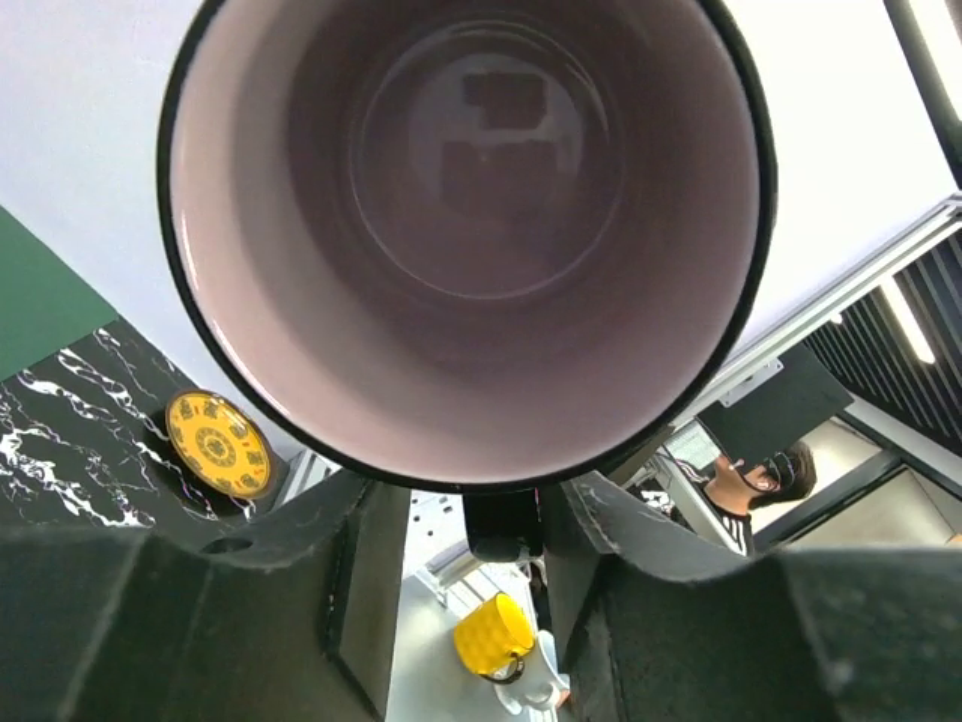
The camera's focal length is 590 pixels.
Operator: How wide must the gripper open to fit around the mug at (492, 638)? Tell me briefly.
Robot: About 105mm.
